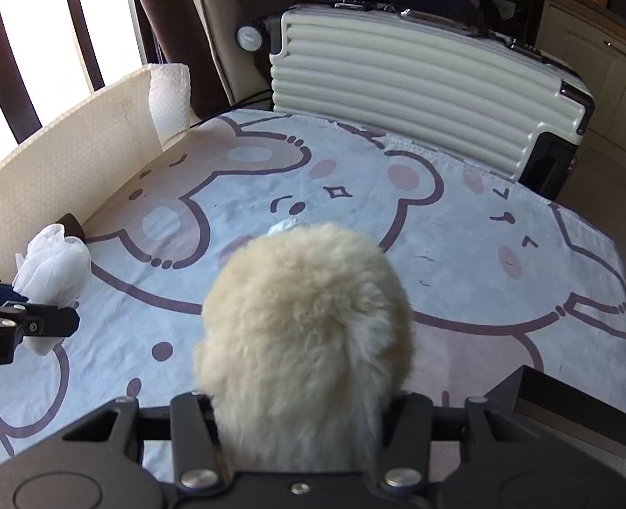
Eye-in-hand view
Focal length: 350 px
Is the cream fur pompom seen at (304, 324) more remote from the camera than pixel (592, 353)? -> no
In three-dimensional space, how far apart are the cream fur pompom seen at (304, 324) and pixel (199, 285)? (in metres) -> 0.275 m
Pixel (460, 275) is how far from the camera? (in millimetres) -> 346 mm
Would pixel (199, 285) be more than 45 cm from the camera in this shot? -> no
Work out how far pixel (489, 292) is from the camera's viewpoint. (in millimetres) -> 331 mm
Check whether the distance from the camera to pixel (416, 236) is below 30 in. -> yes
